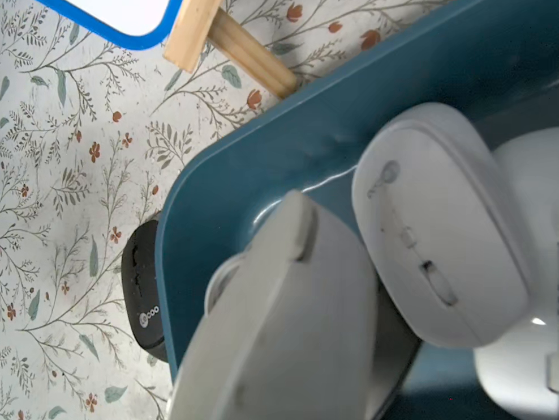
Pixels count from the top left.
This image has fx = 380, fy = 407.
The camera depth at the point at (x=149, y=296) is 257mm.
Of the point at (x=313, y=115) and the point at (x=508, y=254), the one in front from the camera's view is the point at (x=508, y=254).
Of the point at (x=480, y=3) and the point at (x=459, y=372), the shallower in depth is the point at (x=480, y=3).
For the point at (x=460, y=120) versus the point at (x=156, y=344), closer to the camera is the point at (x=460, y=120).
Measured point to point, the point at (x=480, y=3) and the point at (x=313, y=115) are 68mm apart.
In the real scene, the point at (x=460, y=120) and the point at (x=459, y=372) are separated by 106mm, point to point.
